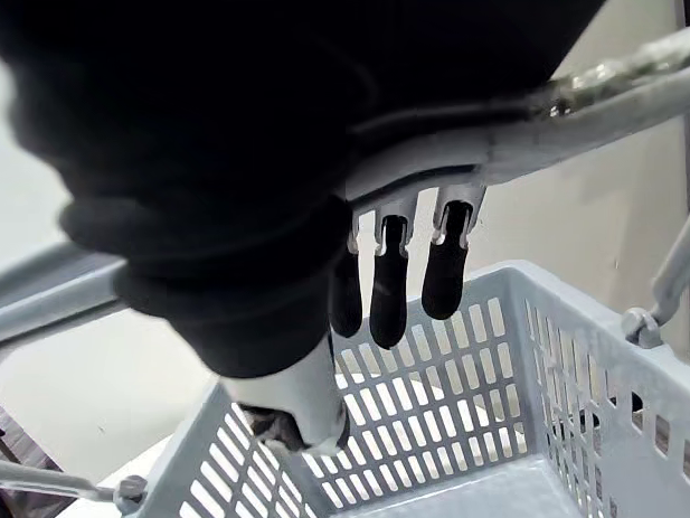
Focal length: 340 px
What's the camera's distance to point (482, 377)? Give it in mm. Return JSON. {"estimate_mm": 286}
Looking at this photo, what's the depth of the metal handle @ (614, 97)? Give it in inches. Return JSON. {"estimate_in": 2.8}
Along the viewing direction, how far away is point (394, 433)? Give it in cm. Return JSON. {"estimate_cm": 29.5}
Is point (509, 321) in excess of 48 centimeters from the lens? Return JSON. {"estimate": false}
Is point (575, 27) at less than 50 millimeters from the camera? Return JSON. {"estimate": false}
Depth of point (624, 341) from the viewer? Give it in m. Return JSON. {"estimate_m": 0.139}
